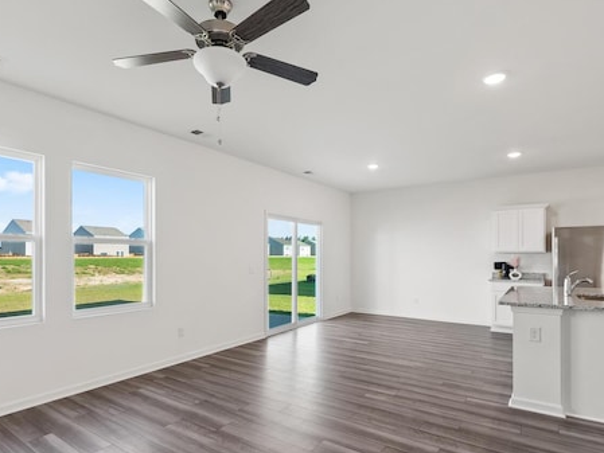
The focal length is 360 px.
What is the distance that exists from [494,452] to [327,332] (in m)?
3.95

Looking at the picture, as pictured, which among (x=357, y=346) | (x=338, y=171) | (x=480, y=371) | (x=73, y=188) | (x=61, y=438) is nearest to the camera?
(x=61, y=438)

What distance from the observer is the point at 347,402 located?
3.37 m

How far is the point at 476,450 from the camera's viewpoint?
2.58 m

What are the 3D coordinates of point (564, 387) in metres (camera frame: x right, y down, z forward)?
(2.32, 1.44, 3.28)

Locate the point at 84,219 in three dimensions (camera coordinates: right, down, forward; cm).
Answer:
(-238, -7, 382)

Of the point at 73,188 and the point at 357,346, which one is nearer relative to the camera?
the point at 73,188

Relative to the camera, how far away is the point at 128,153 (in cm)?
418

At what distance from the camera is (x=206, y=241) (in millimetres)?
5109

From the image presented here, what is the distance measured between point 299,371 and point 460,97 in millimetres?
3408

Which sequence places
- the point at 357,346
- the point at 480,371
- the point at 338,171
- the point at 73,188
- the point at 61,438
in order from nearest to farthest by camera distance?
the point at 61,438, the point at 73,188, the point at 480,371, the point at 357,346, the point at 338,171

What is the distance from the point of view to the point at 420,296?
796cm

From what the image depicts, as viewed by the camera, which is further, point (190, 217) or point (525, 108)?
point (190, 217)

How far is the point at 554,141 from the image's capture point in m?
5.13

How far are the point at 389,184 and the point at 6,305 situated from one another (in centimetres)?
688

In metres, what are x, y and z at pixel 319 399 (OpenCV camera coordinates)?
(0.16, 1.69, 3.42)

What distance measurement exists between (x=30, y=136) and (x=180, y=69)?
165cm

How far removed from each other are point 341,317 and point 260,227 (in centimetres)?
314

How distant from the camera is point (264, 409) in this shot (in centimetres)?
317

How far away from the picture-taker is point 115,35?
2557mm

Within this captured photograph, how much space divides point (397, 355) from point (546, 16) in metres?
4.03

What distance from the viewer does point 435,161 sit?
20.1 feet

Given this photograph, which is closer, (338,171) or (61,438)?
(61,438)
